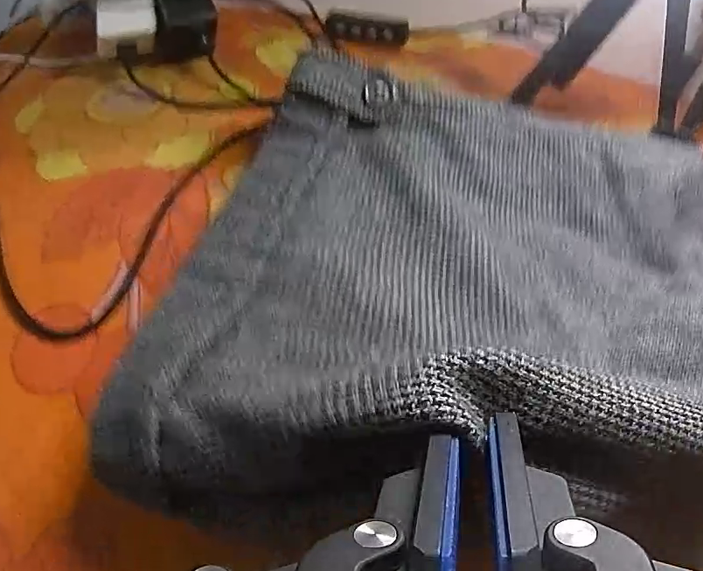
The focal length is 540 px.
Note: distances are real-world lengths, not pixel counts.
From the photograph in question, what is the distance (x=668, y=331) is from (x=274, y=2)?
409mm

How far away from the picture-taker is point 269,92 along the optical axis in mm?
340

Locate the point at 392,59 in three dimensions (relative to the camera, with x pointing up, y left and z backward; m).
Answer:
(0.175, -0.026, -0.391)

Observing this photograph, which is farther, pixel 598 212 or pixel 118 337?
pixel 598 212

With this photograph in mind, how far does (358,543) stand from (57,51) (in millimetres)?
442

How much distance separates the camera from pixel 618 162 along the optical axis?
269 mm

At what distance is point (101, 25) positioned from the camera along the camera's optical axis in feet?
1.065

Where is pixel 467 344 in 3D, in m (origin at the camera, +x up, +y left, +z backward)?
(-0.022, -0.042, -0.192)

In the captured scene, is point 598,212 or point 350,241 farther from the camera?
point 598,212

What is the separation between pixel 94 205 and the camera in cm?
25.8

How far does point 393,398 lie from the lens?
12.3cm

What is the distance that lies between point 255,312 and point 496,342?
0.290 ft

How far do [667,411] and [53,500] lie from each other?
0.645ft

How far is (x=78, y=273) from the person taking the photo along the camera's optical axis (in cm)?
22.8

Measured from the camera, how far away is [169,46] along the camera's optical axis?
34.7 centimetres

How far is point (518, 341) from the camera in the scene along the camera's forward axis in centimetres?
19.3

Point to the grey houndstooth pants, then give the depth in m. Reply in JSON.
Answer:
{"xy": [484, 269], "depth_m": 0.219}

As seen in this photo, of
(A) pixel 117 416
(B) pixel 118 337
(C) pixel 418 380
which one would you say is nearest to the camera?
(C) pixel 418 380
